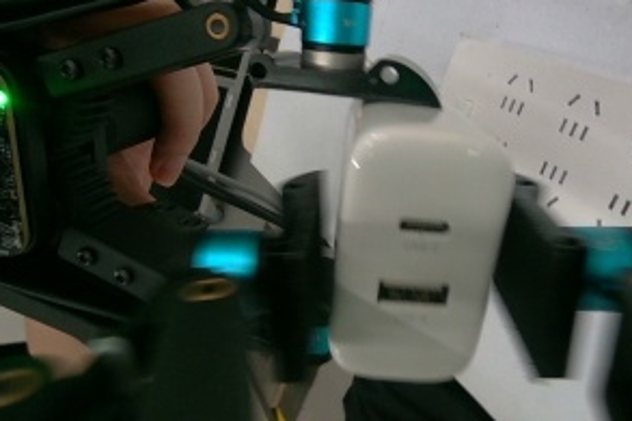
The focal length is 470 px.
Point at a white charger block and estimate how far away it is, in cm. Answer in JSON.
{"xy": [430, 173], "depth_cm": 8.3}
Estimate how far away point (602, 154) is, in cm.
23.4
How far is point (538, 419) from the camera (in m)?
0.278
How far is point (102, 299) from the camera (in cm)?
11.2
